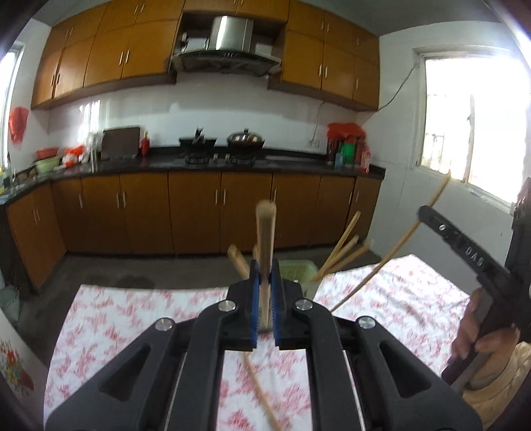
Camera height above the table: 36.1 cm.
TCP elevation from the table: 27.8 cm.
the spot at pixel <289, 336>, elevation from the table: 29.3 cm.
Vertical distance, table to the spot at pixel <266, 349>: 0.0 cm.
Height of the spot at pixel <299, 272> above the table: 12.3 cm.
